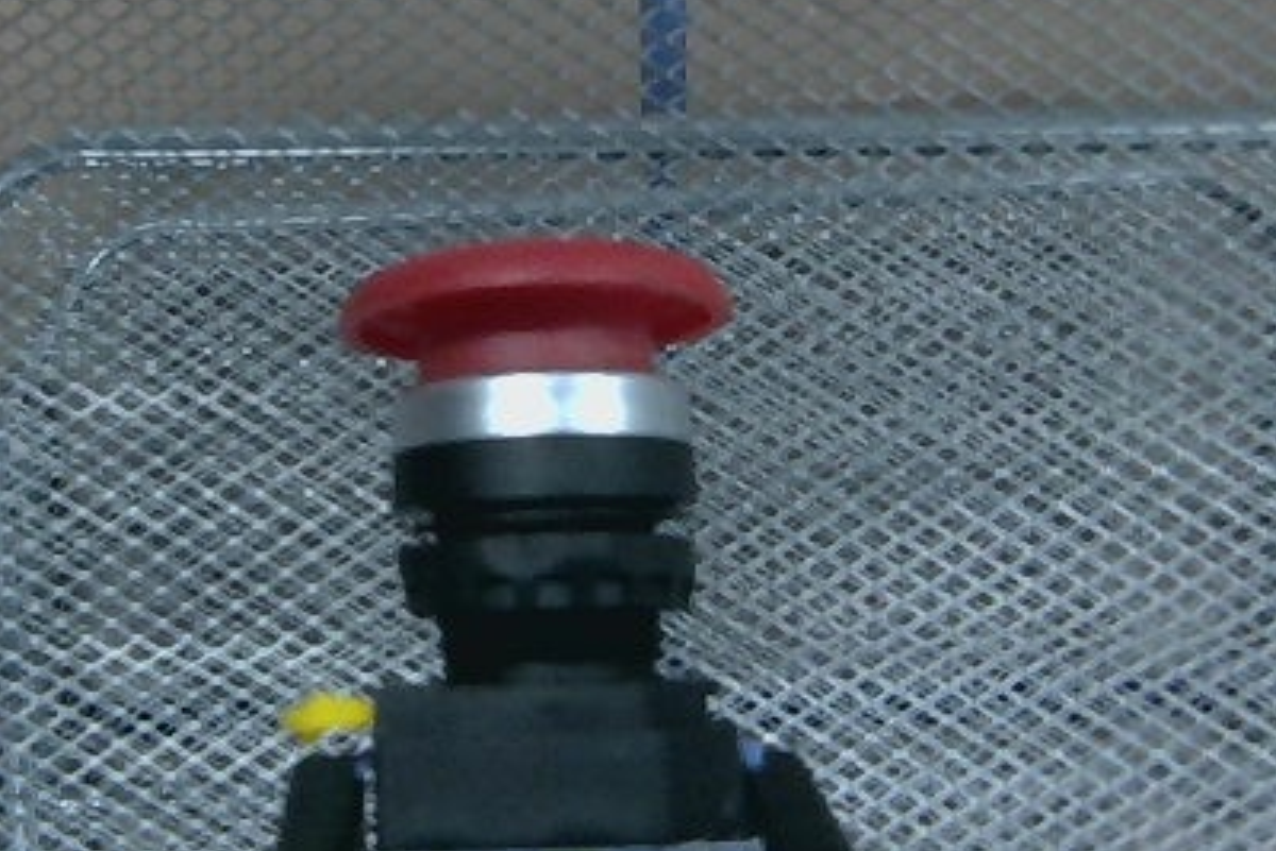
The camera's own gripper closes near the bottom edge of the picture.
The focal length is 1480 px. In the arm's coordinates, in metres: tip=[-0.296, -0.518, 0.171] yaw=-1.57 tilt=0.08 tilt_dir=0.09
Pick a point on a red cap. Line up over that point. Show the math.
Red cap: at (511, 307)
Spot straight below the gripper: (546, 843)
Error right in the picture ≈ -0.002 m
Error up in the picture ≈ 0.058 m
Picture right, in the arm's axes = (cos(yaw), sin(yaw)) = (cos(-1.57), sin(-1.57)) = (0.001, -1.000)
Picture up, in the arm's axes = (-sin(yaw), cos(yaw)) = (1.000, 0.001)
Move = error right * picture right + error up * picture up = -0.002 * (0.001, -1.000) + 0.058 * (1.000, 0.001) = (0.058, 0.002) m
New position = tip + move = (-0.296, -0.518) + (0.058, 0.002) = (-0.238, -0.516) m
Distance to move = sqrt(0.058^2 + 0.002^2) = 0.058 m
Lined up before moving (within 0.02 m)? 0.058 >= 0.02, so no
